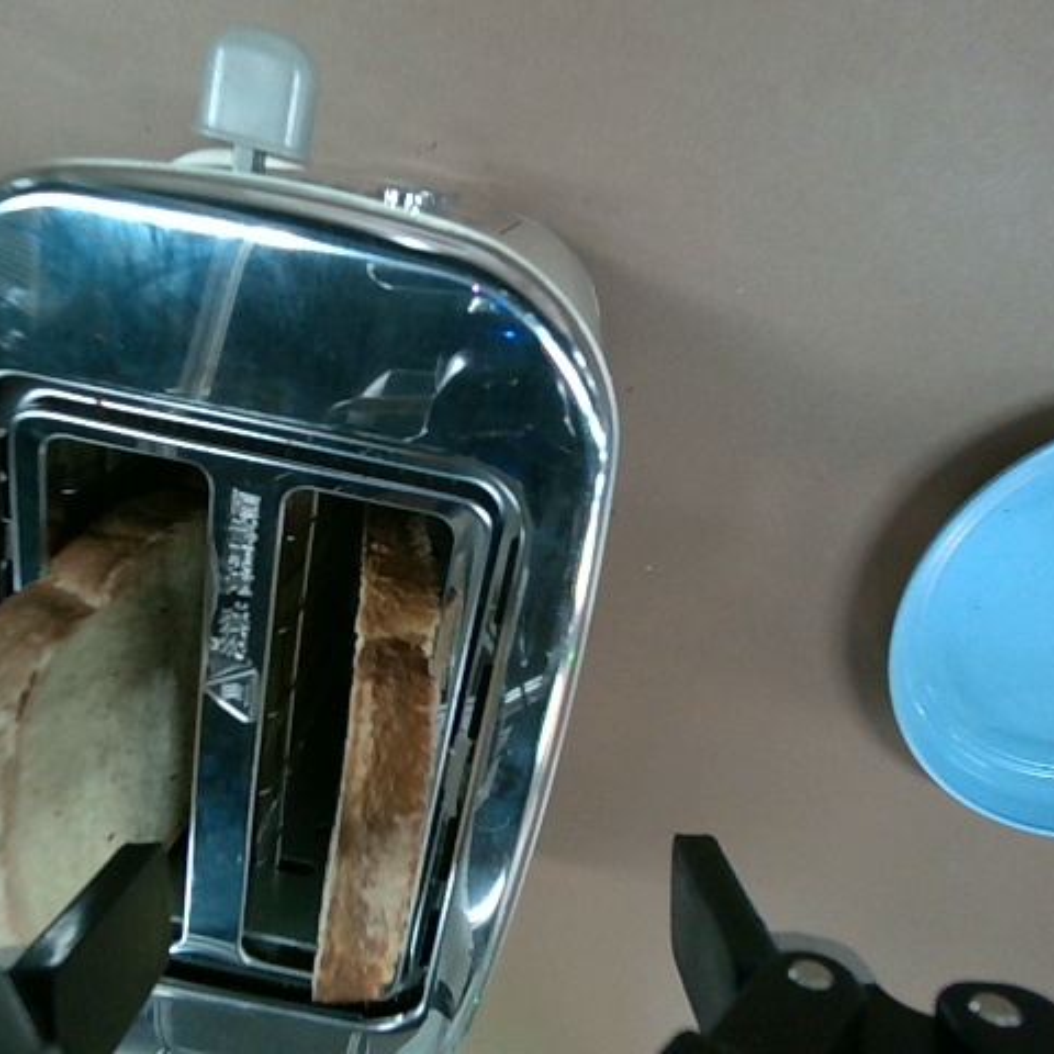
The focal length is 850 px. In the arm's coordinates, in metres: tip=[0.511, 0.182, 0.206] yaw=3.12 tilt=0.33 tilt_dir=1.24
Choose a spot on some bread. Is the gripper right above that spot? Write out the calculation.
Bread: at (391, 736)
Spot straight below the gripper: (428, 846)
Error right in the picture: about -0.007 m
Error up in the picture: about 0.023 m
Picture right, in the arm's axes = (cos(yaw), sin(yaw)) = (cos(3.12), sin(3.12)) = (-1.000, 0.022)
Picture up, in the arm's axes = (-sin(yaw), cos(yaw)) = (-0.022, -1.000)
Move = error right * picture right + error up * picture up = -0.007 * (-1.000, 0.022) + 0.023 * (-0.022, -1.000) = (0.006, -0.023) m
New position = tip + move = (0.511, 0.182) + (0.006, -0.023) = (0.517, 0.159) m
Length of the move = sqrt(0.006^2 + (-0.023)^2) = 0.024 m
Lined up (within 0.02 m)? 0.024 >= 0.02, so no
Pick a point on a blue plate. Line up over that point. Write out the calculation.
Blue plate: at (1035, 615)
Spot straight below the gripper: (428, 846)
Error right in the picture: about 0.223 m
Error up in the picture: about -0.050 m, after correcting for the viewing angle (in raw pixels, the point is above the landing spot)
Picture right, in the arm's axes = (cos(yaw), sin(yaw)) = (cos(3.12), sin(3.12)) = (-1.000, 0.022)
Picture up, in the arm's axes = (-sin(yaw), cos(yaw)) = (-0.022, -1.000)
Move = error right * picture right + error up * picture up = 0.223 * (-1.000, 0.022) + (-0.050) * (-0.022, -1.000) = (-0.222, 0.055) m
New position = tip + move = (0.511, 0.182) + (-0.222, 0.055) = (0.289, 0.237) m
Length of the move = sqrt((-0.222)^2 + 0.055^2) = 0.229 m
Already lined up (within 0.02 m)? 0.229 >= 0.02, so no
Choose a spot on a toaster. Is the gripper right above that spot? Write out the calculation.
Toaster: at (284, 339)
Spot straight below the gripper: (428, 846)
Error right in the picture: about -0.030 m
Error up in the picture: about 0.093 m
Picture right, in the arm's axes = (cos(yaw), sin(yaw)) = (cos(3.12), sin(3.12)) = (-1.000, 0.022)
Picture up, in the arm's axes = (-sin(yaw), cos(yaw)) = (-0.022, -1.000)
Move = error right * picture right + error up * picture up = -0.030 * (-1.000, 0.022) + 0.093 * (-0.022, -1.000) = (0.028, -0.094) m
New position = tip + move = (0.511, 0.182) + (0.028, -0.094) = (0.539, 0.088) m
Length of the move = sqrt(0.028^2 + (-0.094)^2) = 0.098 m
Lined up (within 0.02 m)? 0.098 >= 0.02, so no
